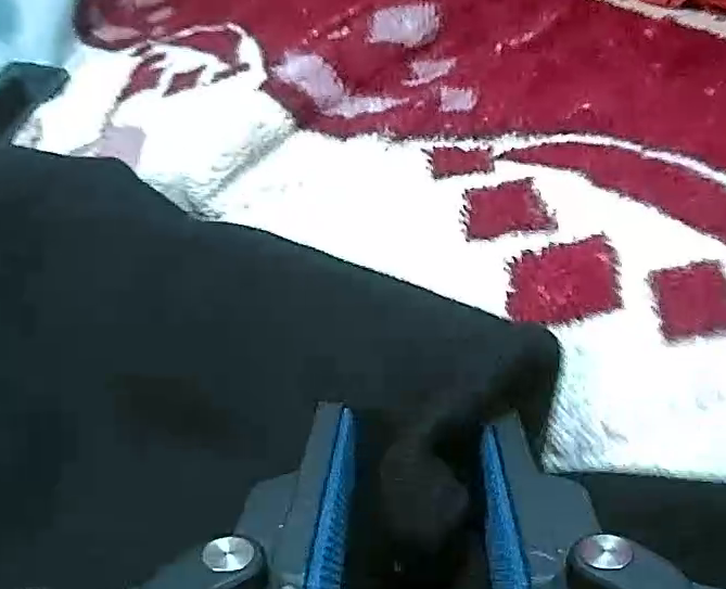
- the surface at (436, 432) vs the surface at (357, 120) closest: The surface at (436, 432).
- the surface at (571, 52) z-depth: 22.5 cm.
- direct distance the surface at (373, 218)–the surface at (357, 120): 5.2 cm.
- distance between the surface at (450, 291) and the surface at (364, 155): 6.7 cm.
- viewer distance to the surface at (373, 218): 19.4 cm.
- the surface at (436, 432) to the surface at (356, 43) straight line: 17.8 cm.
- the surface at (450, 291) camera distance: 17.0 cm.
